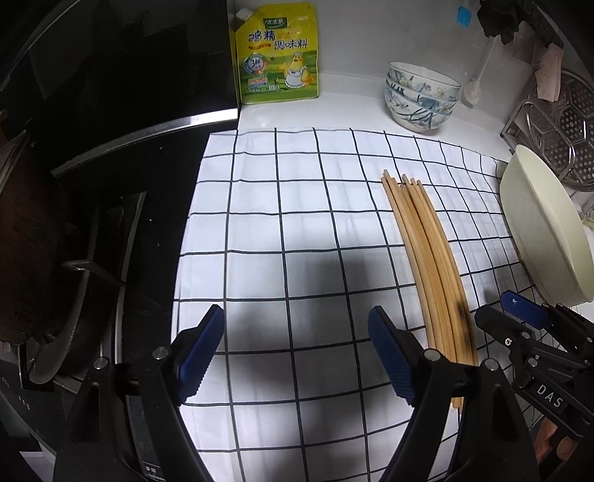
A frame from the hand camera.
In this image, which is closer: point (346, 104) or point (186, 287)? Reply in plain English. The closer one is point (186, 287).
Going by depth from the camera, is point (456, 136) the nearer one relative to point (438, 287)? No
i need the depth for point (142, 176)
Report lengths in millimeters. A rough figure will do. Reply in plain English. Around 232 millimeters.
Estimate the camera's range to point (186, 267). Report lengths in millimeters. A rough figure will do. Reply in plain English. 169 millimeters, roughly.
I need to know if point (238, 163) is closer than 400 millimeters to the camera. Yes
